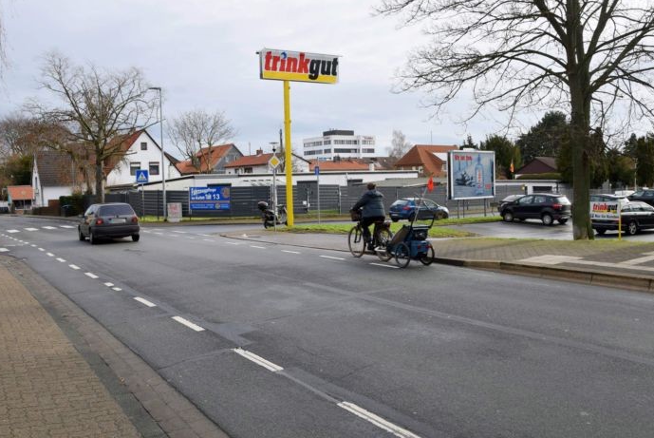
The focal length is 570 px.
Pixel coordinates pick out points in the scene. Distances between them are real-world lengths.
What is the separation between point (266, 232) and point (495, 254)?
42.6 feet

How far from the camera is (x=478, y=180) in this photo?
32987 mm

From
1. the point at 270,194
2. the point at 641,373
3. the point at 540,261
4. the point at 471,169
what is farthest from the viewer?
the point at 270,194

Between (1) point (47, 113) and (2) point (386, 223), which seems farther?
(1) point (47, 113)

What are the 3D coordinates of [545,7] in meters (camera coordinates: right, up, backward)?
(6.40, 6.20, -16.39)

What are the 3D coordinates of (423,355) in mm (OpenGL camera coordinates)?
(1005, -1416, -5913)

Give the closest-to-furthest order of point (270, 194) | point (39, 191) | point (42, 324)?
point (42, 324)
point (270, 194)
point (39, 191)

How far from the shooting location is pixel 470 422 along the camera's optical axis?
14.0ft

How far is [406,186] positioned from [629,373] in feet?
125

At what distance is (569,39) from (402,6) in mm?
5094

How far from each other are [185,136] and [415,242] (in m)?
70.2

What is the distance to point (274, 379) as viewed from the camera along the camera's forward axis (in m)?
5.38

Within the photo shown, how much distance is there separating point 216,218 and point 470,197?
659 inches

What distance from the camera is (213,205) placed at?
1515 inches

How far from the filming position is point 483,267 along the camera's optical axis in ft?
40.2

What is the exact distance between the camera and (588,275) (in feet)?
34.0

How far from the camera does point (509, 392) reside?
481 centimetres

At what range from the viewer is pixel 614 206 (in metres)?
21.5

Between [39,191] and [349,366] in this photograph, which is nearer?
[349,366]

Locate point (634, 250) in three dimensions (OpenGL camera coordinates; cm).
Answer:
(723, -74, -1321)

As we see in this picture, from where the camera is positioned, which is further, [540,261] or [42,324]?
[540,261]

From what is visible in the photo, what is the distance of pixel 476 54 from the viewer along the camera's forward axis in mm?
16763

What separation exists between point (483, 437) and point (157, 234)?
23.7 metres
